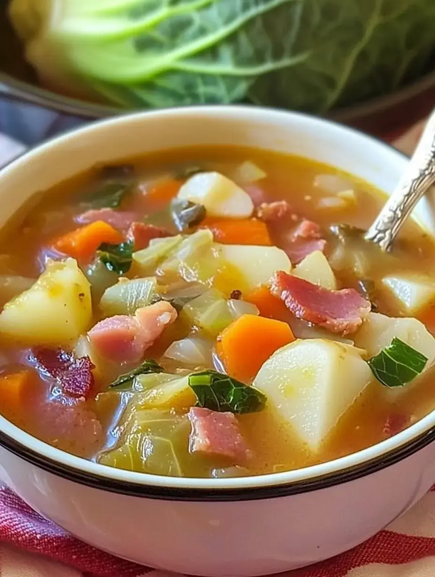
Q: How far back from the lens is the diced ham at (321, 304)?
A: 39.7 centimeters.
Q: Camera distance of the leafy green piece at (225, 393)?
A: 36.3 centimeters.
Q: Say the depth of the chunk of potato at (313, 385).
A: 36.3 centimeters.
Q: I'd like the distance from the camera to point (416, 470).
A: 34.7 centimeters.
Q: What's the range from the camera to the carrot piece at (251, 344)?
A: 38.2 centimeters.
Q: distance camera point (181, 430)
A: 35.5 centimeters.
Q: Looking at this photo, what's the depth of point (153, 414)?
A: 36.0 centimeters.
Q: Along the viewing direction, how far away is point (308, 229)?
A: 43.6 centimeters.
